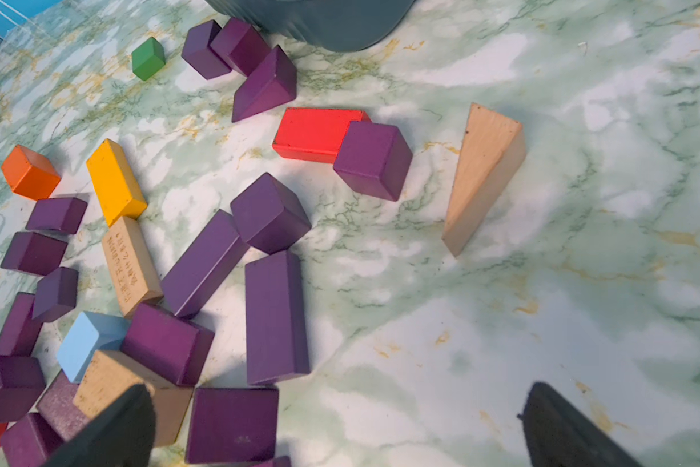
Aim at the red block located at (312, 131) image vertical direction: up
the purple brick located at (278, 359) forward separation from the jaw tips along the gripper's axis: 71mm
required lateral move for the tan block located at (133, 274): left
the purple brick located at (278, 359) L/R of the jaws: left
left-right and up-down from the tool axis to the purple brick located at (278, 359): 26mm left, 68mm down
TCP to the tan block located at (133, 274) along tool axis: 143mm
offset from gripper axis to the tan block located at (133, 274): 134mm left, 77mm down
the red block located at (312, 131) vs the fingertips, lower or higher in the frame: higher
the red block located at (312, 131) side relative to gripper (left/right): left
